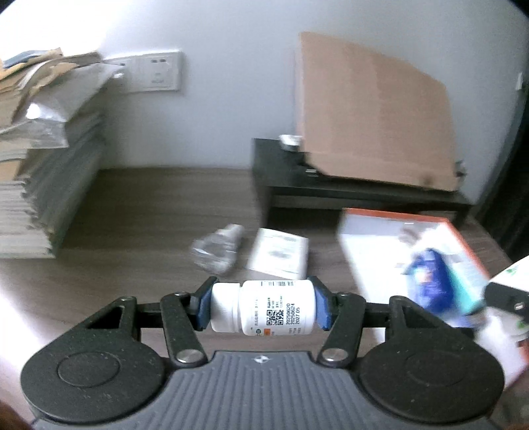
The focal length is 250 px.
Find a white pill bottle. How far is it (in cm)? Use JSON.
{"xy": [264, 310], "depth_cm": 11.8}
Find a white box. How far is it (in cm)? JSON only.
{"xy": [279, 256], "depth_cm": 29.9}
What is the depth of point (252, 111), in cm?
46.1
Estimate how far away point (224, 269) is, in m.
0.297
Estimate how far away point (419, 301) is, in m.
0.264
